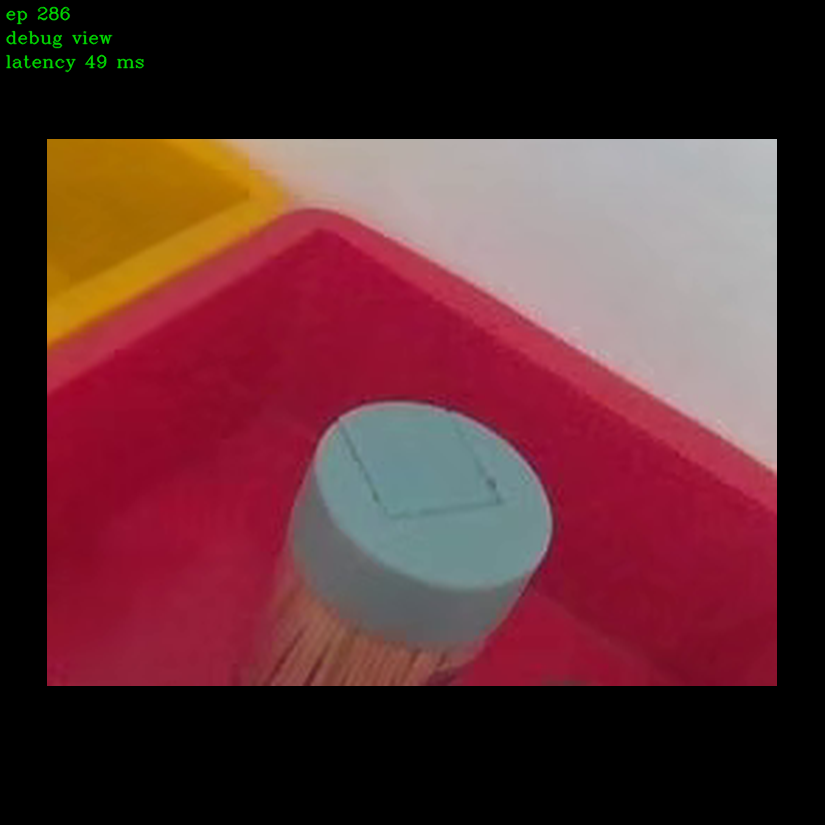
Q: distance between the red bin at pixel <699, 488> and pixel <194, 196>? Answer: 6.0 inches
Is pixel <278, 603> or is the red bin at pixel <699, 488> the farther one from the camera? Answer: the red bin at pixel <699, 488>
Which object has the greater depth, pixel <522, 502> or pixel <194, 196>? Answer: pixel <194, 196>
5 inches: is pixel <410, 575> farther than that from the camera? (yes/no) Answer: yes
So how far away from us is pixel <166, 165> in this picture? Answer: 12.0 inches
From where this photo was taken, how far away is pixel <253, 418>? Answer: 12.3 inches
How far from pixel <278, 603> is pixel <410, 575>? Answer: 1.7 inches
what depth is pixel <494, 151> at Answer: 10.9 inches
